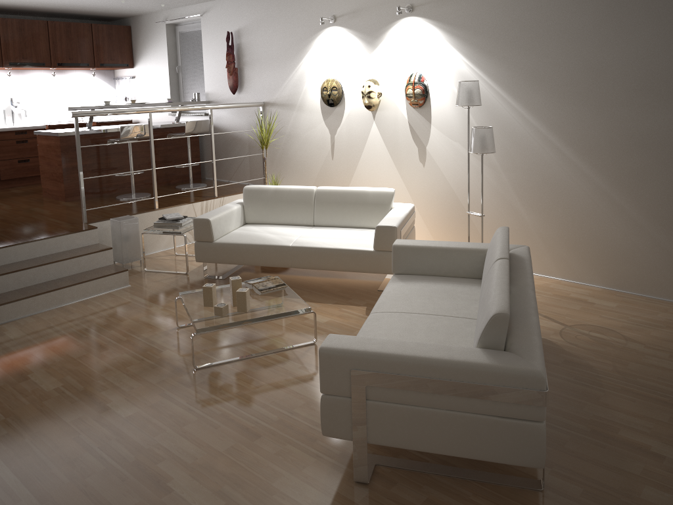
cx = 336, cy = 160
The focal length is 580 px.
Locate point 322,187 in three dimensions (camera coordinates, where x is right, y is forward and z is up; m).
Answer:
(-0.13, 5.29, -0.25)

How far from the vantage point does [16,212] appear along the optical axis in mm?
6043

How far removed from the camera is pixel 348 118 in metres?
6.13

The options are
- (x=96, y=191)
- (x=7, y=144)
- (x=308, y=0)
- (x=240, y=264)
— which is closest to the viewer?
(x=240, y=264)

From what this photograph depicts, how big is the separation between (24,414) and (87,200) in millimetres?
3897

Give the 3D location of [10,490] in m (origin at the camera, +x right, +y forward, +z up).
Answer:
(-1.37, 2.43, -1.39)

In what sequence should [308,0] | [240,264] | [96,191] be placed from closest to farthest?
[240,264] < [308,0] < [96,191]

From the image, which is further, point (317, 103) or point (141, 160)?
point (141, 160)

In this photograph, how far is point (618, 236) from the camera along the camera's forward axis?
4.45m

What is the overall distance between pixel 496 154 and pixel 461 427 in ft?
10.3

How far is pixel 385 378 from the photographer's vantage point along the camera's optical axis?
2.30 m

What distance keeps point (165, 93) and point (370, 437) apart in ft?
22.6

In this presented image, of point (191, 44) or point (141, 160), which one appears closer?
point (141, 160)

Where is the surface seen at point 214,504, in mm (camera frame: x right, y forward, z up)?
(-490, 2311, -1380)

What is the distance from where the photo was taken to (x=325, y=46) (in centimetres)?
622

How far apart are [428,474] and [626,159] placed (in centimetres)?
294

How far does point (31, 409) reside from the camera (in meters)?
3.05

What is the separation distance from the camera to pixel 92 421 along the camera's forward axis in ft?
9.58

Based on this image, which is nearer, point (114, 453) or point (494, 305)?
point (494, 305)

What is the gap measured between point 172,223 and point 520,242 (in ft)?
10.2

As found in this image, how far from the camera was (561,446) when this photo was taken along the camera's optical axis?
260 centimetres

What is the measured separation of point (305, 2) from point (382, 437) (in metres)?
4.95

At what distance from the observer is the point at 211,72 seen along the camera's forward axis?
24.9ft
